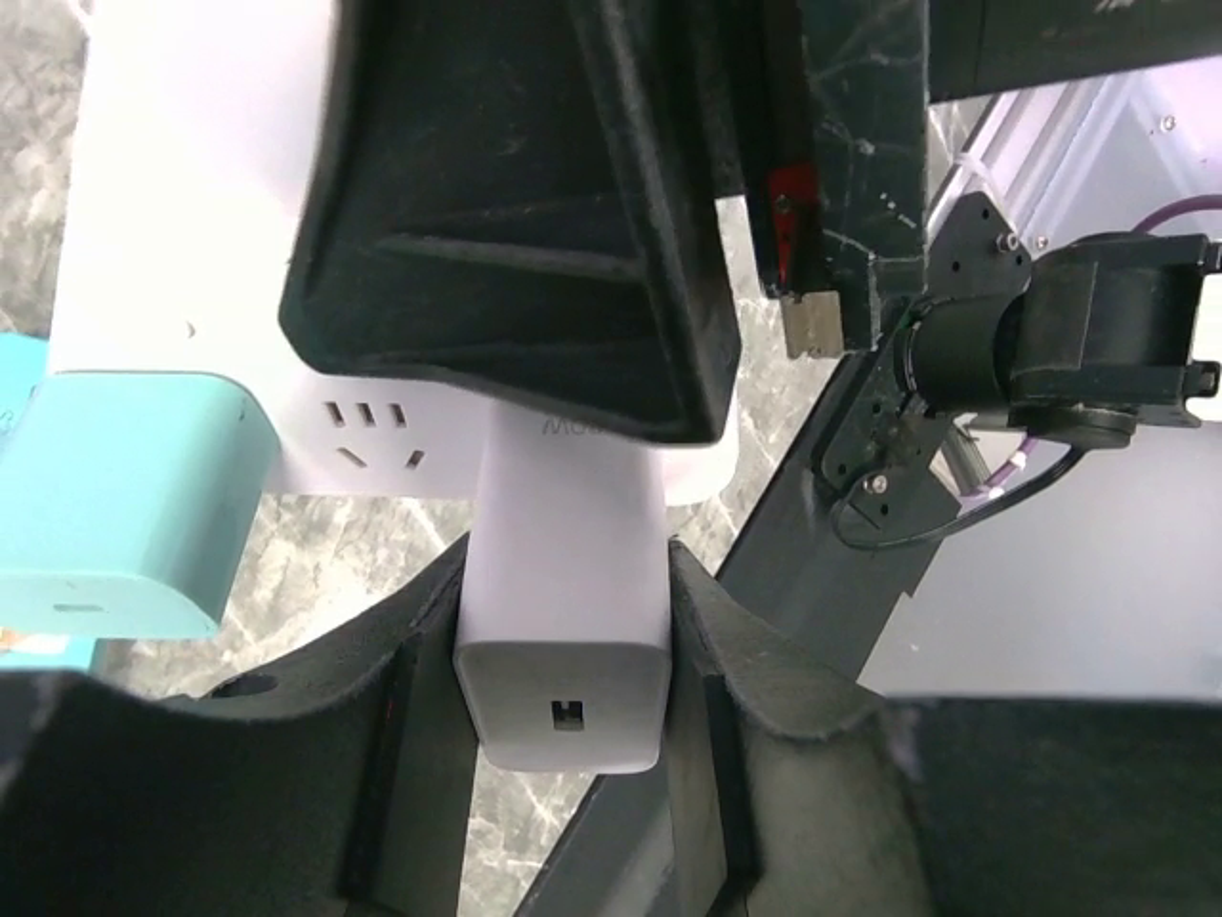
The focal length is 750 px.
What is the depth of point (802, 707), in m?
0.07
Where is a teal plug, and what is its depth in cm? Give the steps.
Location: (134, 472)
Opposite edges: (139, 373), (139, 637)
Apparent span = 637 - 373 = 264 px
True span ~ 4.7 cm
Distance from the camera = focal length * true span / apparent span = 750 * 4.7 / 264 = 13.4 cm
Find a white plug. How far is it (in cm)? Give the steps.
Location: (562, 648)
Opposite edges: (465, 581), (668, 605)
Apparent span = sqrt((668 - 465)**2 + (605 - 581)**2) = 204 px
True span ~ 3.0 cm
Distance from the camera = focal length * true span / apparent span = 750 * 3.0 / 204 = 11.0 cm
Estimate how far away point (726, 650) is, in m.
0.09
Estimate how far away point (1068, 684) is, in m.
0.52
